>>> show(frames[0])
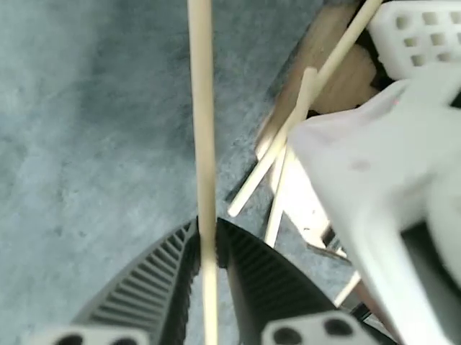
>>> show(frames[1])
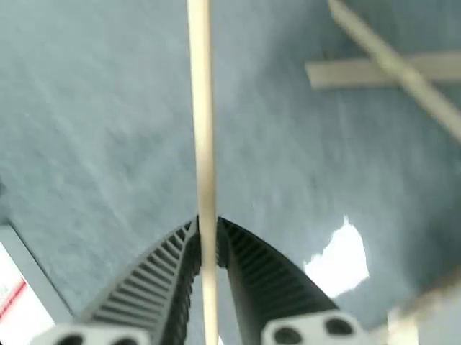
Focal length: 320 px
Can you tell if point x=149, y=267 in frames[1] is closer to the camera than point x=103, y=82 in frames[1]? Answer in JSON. {"value": true}
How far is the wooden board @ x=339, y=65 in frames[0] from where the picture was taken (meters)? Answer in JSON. {"value_m": 0.144}
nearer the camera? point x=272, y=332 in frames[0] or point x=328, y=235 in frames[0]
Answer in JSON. {"value": "point x=272, y=332 in frames[0]"}
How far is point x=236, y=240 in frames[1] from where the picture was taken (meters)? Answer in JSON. {"value_m": 0.116}
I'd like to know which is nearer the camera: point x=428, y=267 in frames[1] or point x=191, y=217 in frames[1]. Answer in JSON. {"value": "point x=428, y=267 in frames[1]"}
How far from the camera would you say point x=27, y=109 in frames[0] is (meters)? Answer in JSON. {"value_m": 0.145}
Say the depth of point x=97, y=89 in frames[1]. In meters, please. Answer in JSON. {"value_m": 0.297}
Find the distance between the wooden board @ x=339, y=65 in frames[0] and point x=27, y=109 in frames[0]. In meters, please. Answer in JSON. {"value_m": 0.140}
